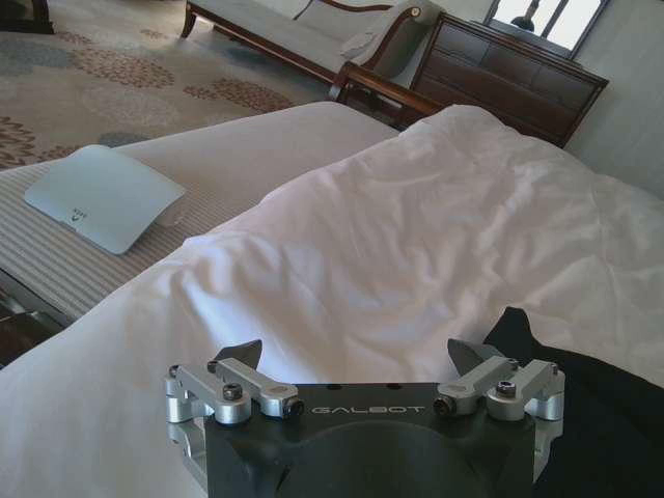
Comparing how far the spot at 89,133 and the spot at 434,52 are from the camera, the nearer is the spot at 89,133.
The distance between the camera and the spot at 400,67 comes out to 3.1 m.
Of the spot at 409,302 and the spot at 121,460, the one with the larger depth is the spot at 409,302.
